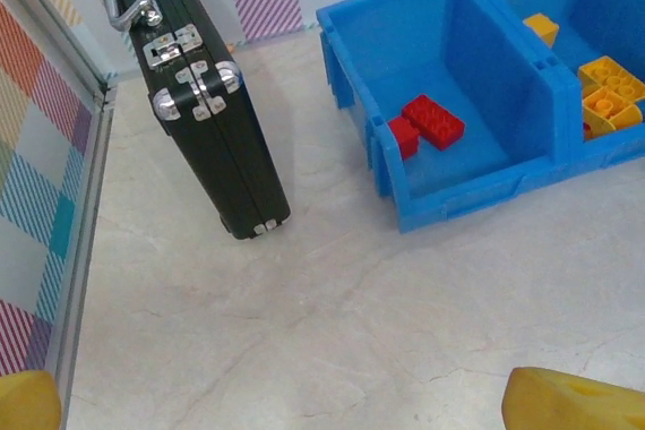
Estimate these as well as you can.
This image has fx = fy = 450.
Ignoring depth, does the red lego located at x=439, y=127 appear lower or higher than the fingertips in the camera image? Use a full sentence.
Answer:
In the camera image, the red lego located at x=439, y=127 appears higher than the fingertips.
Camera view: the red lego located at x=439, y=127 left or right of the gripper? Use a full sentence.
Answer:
To grasp the red lego located at x=439, y=127, the jaws have to slide right.
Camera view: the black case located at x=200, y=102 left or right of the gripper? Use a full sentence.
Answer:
To grasp the black case, the jaws have to slide left.
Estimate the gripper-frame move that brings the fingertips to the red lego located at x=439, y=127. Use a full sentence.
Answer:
In the tool frame, the offset from the fingertips to the red lego located at x=439, y=127 is 6.8 inches right, 1.6 inches down and 15.7 inches forward.
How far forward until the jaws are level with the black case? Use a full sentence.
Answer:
Only counting the approach direction, the black case is forward of the fingertip plane by 9.4 inches.
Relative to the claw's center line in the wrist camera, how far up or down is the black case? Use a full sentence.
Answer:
The end-effector-frame vertical offset from the gripper line to the black case comes out to 0.6 inches up.
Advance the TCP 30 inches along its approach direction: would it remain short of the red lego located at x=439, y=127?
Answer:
no
